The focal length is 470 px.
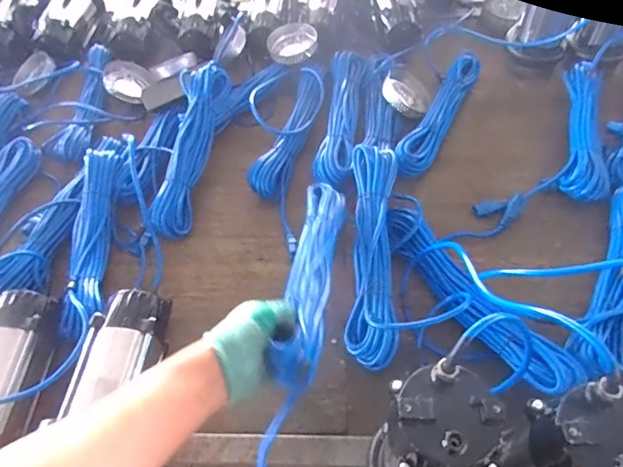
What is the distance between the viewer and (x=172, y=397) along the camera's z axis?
0.397 meters

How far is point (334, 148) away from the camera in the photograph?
832 mm

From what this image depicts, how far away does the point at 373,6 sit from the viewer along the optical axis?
1.125 m

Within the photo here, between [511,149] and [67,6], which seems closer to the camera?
[511,149]

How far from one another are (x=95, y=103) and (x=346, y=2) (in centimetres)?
61.6

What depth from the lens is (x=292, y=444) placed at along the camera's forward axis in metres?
0.597

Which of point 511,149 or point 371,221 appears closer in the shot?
point 371,221

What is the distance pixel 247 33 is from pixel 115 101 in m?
0.320

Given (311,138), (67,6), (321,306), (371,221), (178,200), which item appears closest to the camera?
(321,306)

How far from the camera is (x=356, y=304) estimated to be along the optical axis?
2.184 ft

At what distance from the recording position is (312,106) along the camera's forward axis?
918 millimetres

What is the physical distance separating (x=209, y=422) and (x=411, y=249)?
1.286 ft

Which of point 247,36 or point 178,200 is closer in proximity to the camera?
point 178,200

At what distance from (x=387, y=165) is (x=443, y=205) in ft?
0.404

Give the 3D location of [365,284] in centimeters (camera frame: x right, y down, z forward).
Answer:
(7.7, 7.4, 66.9)

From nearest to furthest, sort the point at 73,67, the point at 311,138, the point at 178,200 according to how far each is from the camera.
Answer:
1. the point at 178,200
2. the point at 311,138
3. the point at 73,67

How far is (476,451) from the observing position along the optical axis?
1.248ft

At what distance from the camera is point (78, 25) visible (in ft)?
3.640

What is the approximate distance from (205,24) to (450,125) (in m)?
0.588

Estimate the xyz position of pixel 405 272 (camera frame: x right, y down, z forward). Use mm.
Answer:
(142, 59, 710)

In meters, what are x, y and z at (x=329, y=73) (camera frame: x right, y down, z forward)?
(0.037, -0.328, 0.956)

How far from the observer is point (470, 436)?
1.266 feet

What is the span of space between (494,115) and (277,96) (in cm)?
44.1
